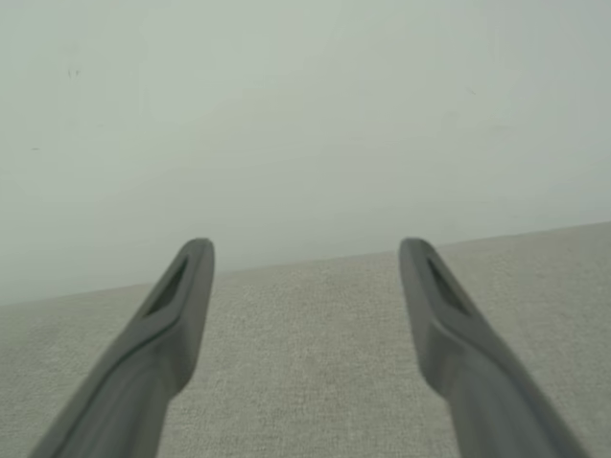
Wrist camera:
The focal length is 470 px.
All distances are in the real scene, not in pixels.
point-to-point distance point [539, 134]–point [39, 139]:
27.6 in
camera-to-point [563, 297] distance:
14.4 in
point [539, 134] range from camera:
23.8 in
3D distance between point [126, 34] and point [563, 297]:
23.3 in
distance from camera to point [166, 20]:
23.5 in
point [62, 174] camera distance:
27.4 in
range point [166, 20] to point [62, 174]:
11.2 in
